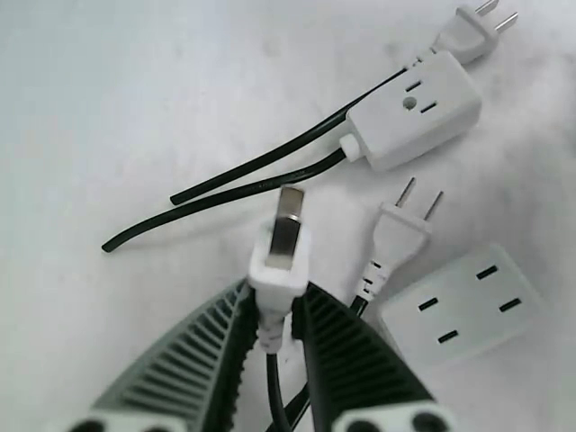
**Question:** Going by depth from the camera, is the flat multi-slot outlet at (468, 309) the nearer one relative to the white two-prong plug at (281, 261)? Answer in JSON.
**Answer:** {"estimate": false}

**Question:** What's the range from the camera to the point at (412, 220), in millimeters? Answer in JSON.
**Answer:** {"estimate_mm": 157}

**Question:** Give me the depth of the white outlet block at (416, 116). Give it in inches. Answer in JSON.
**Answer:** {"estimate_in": 6.3}

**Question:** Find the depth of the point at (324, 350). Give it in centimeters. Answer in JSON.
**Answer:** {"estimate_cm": 9.7}

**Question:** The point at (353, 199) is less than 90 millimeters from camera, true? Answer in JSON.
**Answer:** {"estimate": false}

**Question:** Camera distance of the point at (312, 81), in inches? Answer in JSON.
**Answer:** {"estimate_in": 8.0}

